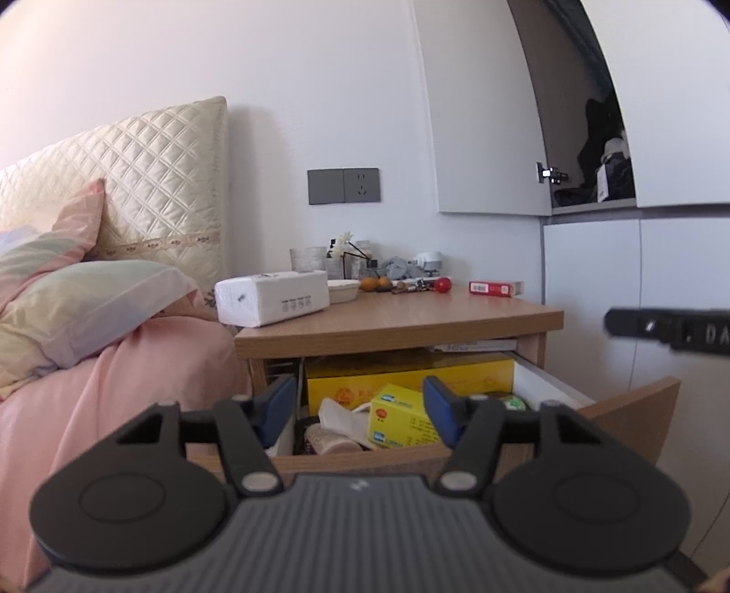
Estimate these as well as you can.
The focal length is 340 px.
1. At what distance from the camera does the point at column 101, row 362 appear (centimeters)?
Maybe 27.1cm.
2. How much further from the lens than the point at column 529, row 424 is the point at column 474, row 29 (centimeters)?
Something like 62.8cm.
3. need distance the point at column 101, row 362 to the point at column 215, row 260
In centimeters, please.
Around 40.0cm, point to point.
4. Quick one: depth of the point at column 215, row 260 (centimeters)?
64.1cm.
